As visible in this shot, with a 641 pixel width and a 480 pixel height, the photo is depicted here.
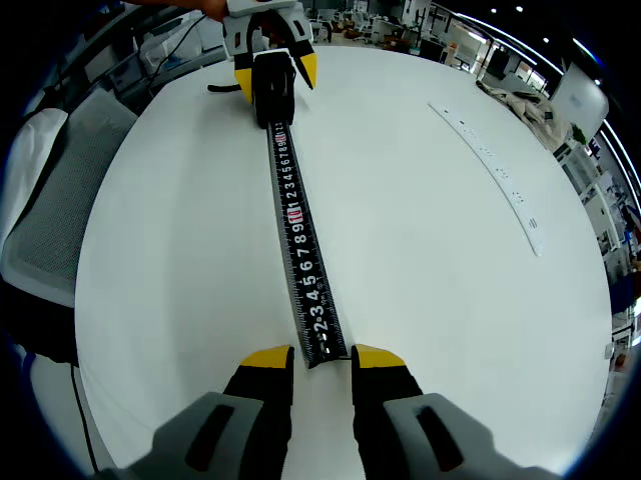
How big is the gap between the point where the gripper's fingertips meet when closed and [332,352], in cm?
1.2

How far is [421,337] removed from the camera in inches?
5.17

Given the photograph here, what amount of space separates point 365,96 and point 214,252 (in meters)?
0.300

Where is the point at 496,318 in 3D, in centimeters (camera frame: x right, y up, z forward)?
(15.5, -6.4, 13.6)

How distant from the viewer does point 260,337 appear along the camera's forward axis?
0.128 meters

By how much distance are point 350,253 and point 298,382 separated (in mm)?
98

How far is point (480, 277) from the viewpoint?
0.151 m

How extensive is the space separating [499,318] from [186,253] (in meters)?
0.279

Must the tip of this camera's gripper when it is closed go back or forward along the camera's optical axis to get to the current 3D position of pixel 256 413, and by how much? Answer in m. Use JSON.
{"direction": "back", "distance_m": 0.074}

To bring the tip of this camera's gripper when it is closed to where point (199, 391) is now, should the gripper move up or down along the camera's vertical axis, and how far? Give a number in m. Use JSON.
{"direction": "down", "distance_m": 0.042}

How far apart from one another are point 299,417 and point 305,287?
0.091 meters

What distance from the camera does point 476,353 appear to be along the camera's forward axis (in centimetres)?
12.4

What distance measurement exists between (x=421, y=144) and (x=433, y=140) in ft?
0.093

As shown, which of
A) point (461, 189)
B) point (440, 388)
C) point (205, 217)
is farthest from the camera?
point (461, 189)

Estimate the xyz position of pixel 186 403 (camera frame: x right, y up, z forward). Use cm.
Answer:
(-10.3, -11.7, 10.0)

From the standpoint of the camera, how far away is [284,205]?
0.157 meters

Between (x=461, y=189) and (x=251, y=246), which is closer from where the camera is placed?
(x=251, y=246)

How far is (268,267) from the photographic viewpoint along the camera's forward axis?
0.148m

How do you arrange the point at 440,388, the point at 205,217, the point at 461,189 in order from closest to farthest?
the point at 440,388
the point at 205,217
the point at 461,189

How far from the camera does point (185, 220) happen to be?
0.528 feet

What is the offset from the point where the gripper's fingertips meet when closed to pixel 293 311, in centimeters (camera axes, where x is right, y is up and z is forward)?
(-2.4, 1.9, 1.0)

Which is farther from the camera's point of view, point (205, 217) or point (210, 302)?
point (205, 217)

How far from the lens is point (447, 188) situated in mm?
190

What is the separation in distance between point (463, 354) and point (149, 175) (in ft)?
1.229

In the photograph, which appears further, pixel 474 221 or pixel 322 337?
pixel 474 221

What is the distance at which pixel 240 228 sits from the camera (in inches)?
6.29

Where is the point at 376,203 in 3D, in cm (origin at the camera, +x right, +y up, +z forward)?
(4.4, 3.7, 17.5)
